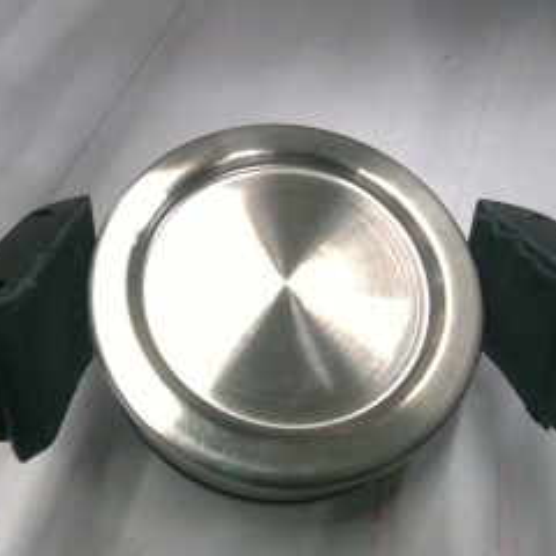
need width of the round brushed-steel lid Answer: 6.4 centimetres.
